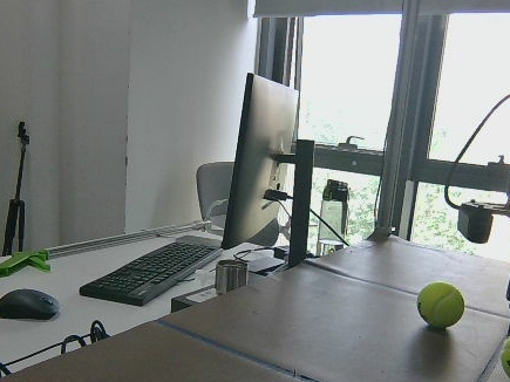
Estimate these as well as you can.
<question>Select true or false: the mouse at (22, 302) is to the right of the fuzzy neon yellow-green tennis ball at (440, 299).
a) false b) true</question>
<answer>a</answer>
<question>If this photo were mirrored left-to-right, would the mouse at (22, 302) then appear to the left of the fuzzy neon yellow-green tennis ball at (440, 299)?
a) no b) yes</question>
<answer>a</answer>
